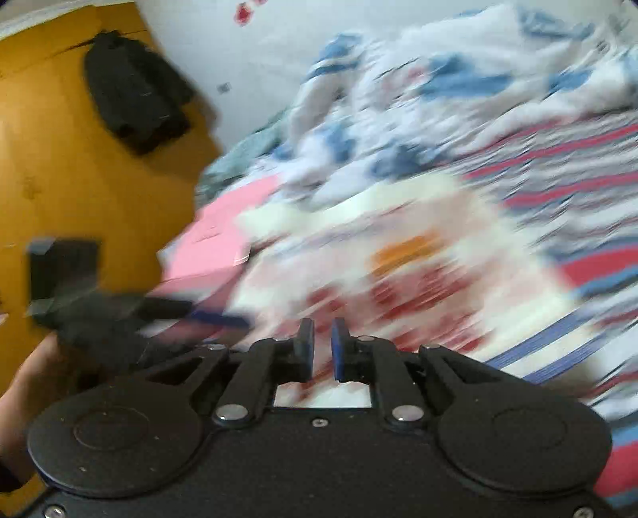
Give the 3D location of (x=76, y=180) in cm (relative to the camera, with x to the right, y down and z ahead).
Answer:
(-115.7, -37.2, 101.4)

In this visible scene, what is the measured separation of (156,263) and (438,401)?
5.053 ft

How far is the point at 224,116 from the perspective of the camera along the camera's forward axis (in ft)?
5.242

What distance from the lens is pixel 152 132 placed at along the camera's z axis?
1.213 metres

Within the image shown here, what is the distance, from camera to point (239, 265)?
0.531 m

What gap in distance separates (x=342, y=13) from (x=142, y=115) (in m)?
1.065

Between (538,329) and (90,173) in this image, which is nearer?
(538,329)

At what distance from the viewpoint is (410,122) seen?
1.999 ft

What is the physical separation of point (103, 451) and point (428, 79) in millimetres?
785

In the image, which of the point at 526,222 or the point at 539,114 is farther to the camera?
the point at 539,114

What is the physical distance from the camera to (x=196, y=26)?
1.276m

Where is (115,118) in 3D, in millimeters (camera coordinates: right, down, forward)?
(-1032, -703, 1098)

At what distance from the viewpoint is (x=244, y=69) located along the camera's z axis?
1.355 meters

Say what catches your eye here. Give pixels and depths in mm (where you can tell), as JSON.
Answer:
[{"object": "yellow wardrobe", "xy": [60, 179]}, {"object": "pink box", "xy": [215, 247], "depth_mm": 623}, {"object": "bag", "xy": [399, 279]}]

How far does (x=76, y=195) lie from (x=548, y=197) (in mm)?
1605

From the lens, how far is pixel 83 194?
1.045 m

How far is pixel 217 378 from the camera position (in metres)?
0.075

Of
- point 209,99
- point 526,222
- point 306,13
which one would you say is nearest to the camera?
point 526,222
